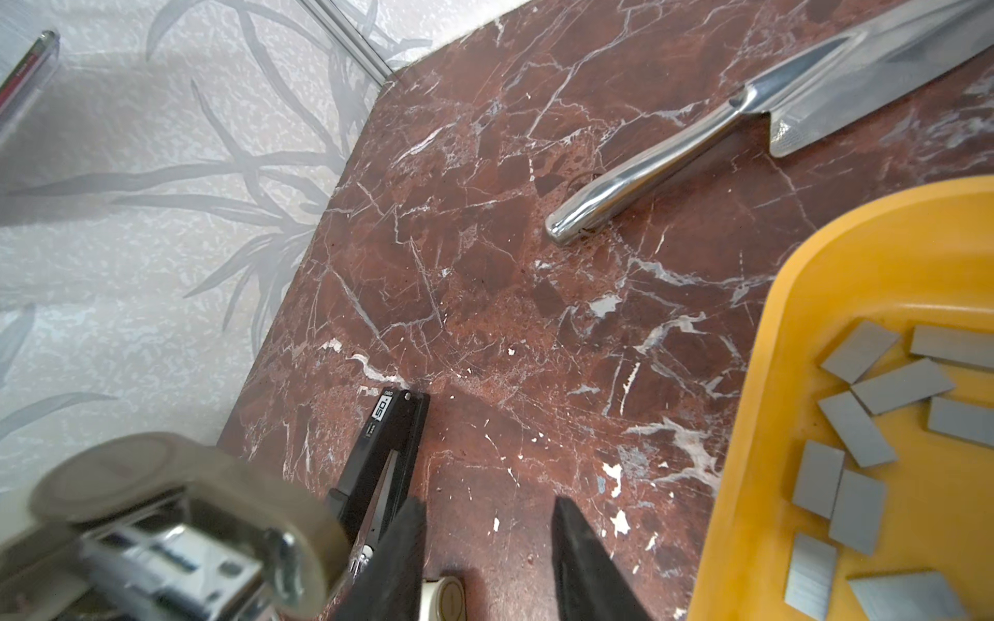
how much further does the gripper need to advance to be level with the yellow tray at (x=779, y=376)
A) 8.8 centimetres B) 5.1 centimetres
B)
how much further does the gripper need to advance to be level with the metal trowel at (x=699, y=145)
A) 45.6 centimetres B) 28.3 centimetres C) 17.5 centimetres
C)
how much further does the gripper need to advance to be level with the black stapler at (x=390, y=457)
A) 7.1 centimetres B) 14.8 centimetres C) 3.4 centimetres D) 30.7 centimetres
B)
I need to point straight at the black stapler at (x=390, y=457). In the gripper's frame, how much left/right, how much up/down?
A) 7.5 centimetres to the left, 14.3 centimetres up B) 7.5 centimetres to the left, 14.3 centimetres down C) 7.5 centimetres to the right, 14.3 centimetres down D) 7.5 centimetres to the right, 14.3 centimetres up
B)
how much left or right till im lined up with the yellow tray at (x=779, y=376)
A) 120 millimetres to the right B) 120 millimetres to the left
A)
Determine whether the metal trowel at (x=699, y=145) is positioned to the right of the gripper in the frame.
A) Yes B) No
A)
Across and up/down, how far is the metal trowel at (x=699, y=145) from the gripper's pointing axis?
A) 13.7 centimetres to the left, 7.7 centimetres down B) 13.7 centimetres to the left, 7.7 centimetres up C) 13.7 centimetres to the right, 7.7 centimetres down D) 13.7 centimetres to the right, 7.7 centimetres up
D)
